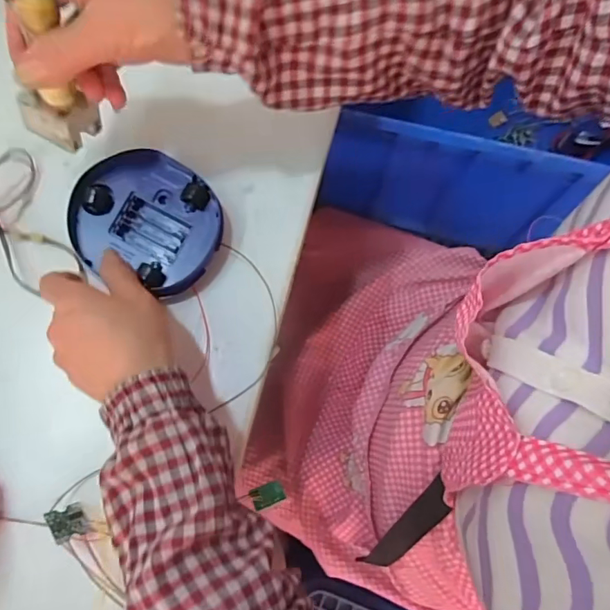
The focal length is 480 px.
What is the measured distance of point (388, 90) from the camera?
0.36 meters

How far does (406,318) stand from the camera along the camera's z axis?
1.835ft

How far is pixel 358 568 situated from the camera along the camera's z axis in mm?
454

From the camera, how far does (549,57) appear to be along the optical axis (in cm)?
30.9

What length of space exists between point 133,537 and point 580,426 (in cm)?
22.9

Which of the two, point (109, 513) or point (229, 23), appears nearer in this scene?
point (109, 513)

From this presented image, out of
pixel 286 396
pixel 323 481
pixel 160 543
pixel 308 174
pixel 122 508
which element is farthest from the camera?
pixel 286 396

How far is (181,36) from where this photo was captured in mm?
296

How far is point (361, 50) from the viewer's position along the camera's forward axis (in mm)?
321

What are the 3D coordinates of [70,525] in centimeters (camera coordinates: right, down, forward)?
(-16.4, 15.5, 30.8)

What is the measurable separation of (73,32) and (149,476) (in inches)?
9.99

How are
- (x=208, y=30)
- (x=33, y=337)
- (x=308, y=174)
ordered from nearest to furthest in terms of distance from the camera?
1. (x=208, y=30)
2. (x=33, y=337)
3. (x=308, y=174)

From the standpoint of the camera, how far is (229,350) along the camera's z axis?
36.7 centimetres

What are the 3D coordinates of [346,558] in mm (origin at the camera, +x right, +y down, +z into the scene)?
(42, 262, 457)

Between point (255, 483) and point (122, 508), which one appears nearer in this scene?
point (122, 508)

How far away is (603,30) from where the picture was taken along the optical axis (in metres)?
0.27

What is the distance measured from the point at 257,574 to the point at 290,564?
1.612ft

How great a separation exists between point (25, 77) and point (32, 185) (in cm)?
12.1

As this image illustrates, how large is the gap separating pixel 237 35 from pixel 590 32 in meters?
0.19

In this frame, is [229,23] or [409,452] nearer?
[229,23]

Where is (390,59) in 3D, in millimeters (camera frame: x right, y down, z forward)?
(55, -157, 339)

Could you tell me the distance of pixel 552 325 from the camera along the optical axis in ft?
0.89
